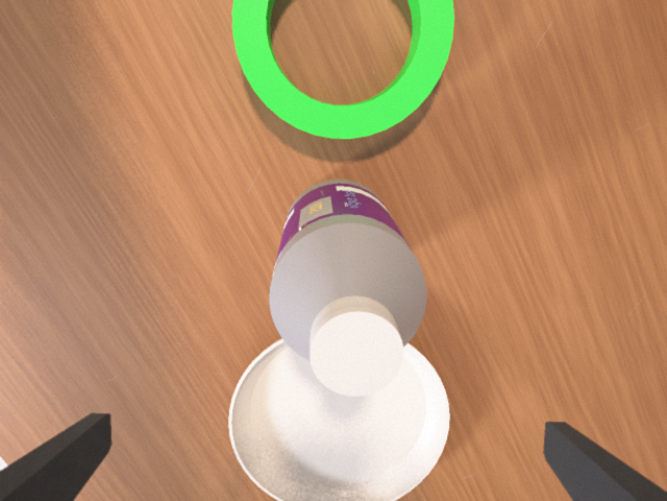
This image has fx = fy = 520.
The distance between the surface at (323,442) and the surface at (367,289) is 8.0 inches.
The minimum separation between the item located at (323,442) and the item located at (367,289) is 0.8 inches.
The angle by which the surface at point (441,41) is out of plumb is 90 degrees.
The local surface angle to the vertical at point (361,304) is 0 degrees.
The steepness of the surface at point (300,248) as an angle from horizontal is 59 degrees.
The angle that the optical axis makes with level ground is 73 degrees.
